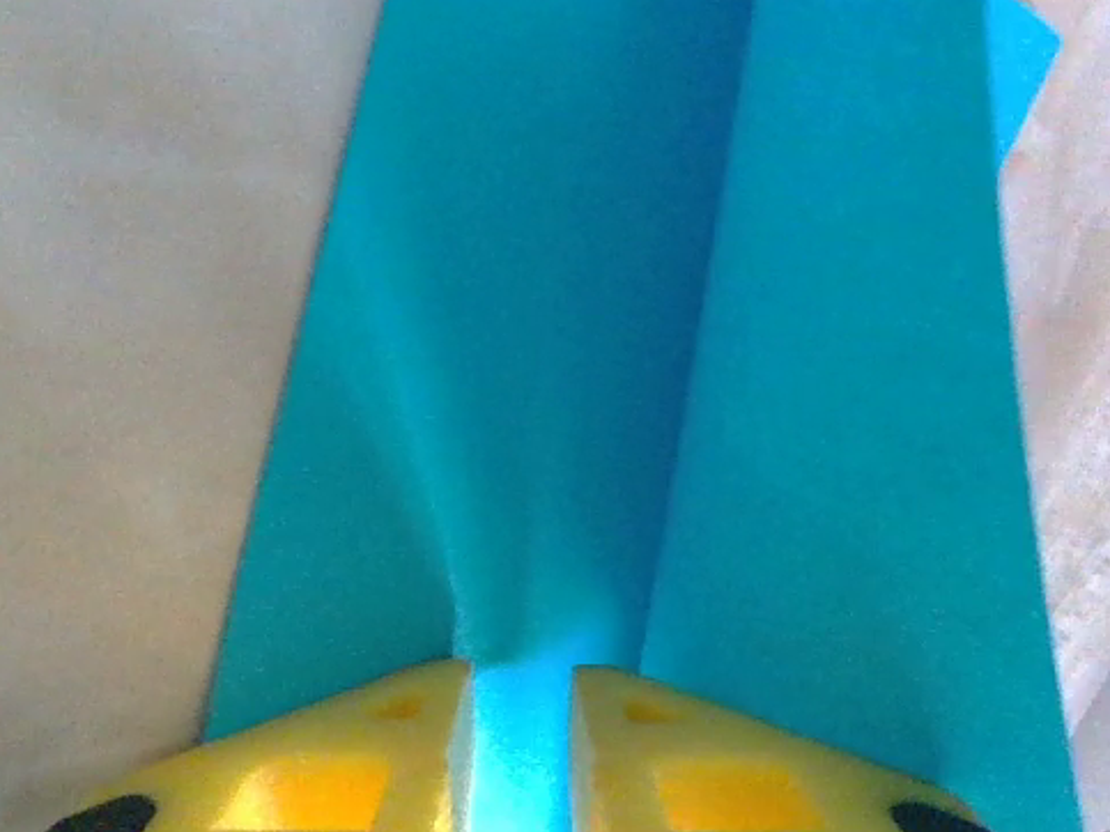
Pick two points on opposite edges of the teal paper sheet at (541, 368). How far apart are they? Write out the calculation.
Physical size: about 5.4 cm
Opposite edges: (289, 374), (1006, 358)
Apparent size = sqrt((1006 - 289)^2 + (374 - 358)^2) = 717 px
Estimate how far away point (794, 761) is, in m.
0.069
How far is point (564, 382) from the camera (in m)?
0.083
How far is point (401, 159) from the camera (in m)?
0.063
